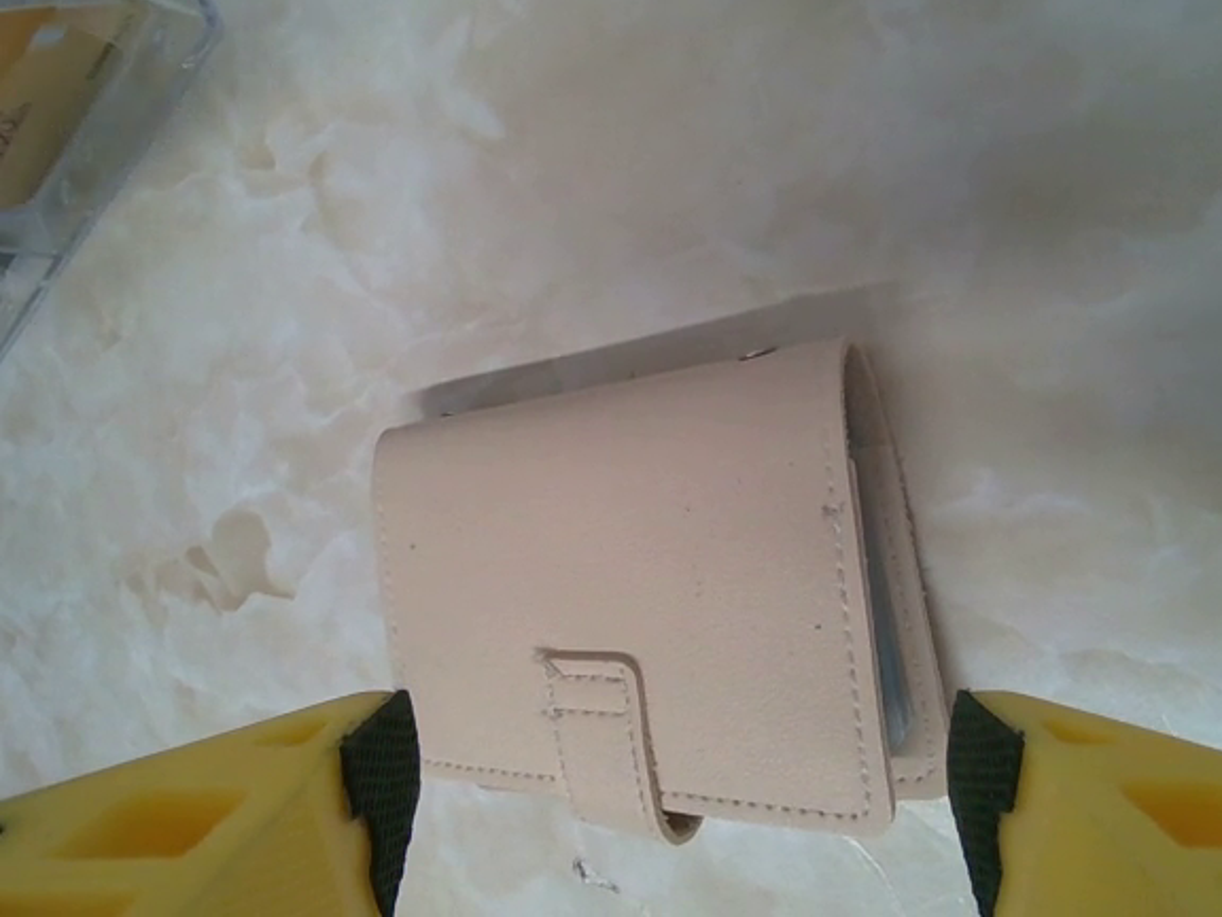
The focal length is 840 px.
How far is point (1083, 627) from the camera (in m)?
0.129
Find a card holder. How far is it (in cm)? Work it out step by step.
Pixel: (658, 618)
Edge pixels: (611, 384), (698, 821)
Apparent size = sqrt((698 - 611)^2 + (821 - 384)^2) = 446 px
Actual size: about 7.6 cm
Depth = focal length * actual size / apparent size = 840 * 7.6 / 446 = 14.3 cm
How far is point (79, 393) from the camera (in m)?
0.255
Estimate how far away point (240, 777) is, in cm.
7.0
